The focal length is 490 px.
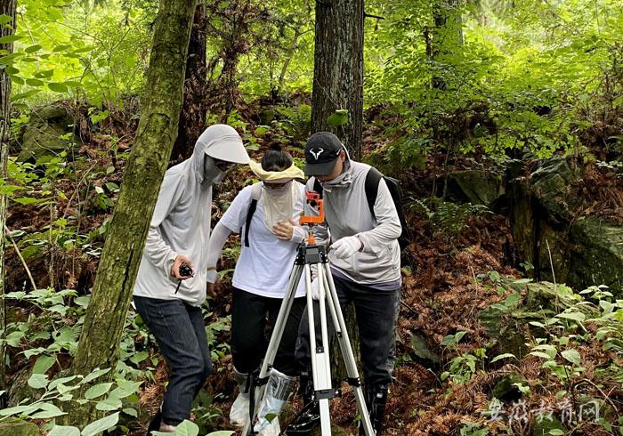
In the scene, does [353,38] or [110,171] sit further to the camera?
[110,171]

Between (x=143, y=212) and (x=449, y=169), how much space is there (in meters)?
5.45

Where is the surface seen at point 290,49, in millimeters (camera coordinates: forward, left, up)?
(7562, 324, 2615)

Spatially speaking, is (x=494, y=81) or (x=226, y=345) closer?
(x=226, y=345)

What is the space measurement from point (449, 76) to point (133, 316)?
458cm

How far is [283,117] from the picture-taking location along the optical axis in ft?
30.3

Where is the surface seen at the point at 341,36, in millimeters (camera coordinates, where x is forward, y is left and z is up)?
(4430, -271, 1653)

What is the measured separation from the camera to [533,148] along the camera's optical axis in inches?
269

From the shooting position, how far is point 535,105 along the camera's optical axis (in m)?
6.02

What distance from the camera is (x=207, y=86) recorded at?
6.09 metres

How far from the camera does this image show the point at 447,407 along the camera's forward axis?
3.92 metres

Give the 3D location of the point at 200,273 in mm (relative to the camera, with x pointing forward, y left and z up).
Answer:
(3553, 807, -405)

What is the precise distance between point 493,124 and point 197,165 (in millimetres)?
4474

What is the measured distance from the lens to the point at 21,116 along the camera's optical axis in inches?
314

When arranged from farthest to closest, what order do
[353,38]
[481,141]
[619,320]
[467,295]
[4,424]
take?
[481,141] > [467,295] > [353,38] > [619,320] > [4,424]

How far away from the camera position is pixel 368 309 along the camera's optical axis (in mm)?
3770

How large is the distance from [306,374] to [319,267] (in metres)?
1.12

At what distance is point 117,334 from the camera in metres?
2.58

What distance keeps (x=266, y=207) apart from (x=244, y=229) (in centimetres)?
29

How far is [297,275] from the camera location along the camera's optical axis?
321 centimetres

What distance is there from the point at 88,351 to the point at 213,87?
4.27 metres

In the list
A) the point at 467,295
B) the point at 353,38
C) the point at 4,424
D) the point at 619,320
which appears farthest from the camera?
the point at 467,295

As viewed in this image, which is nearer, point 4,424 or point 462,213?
point 4,424
